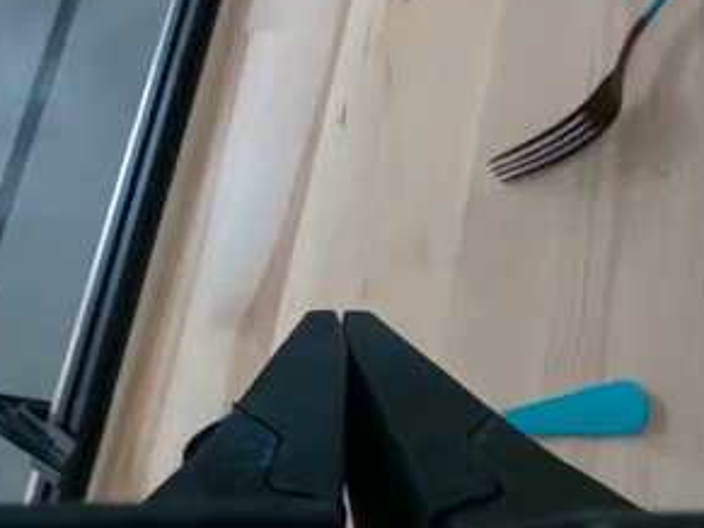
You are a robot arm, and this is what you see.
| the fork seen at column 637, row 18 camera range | 36.1cm |
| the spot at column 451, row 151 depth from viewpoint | 38.4cm |
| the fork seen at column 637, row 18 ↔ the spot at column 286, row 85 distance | 18.5cm |
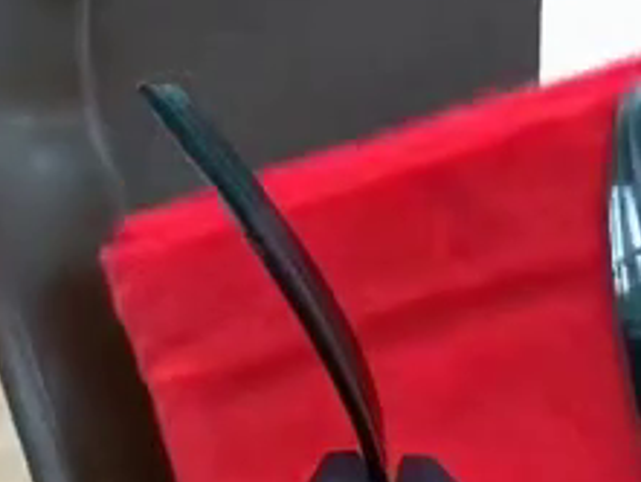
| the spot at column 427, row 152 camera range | 13.2cm |
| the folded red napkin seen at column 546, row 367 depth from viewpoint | 12.9cm |
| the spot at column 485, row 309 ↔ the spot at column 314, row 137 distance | 4.2cm |
